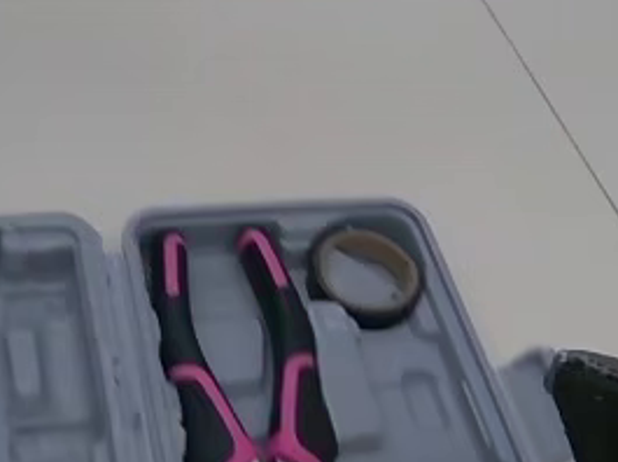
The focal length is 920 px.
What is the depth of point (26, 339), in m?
0.31
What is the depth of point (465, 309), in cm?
33.8
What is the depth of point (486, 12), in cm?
47.1
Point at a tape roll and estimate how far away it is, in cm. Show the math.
Pixel: (360, 271)
Opposite edges: (314, 244), (413, 306)
Size in pixels = sqrt((413 - 314)**2 + (306 - 244)**2) = 117 px
True size ~ 4.3 cm
Depth = focal length * true size / size in pixels = 920 * 4.3 / 117 = 33.8 cm
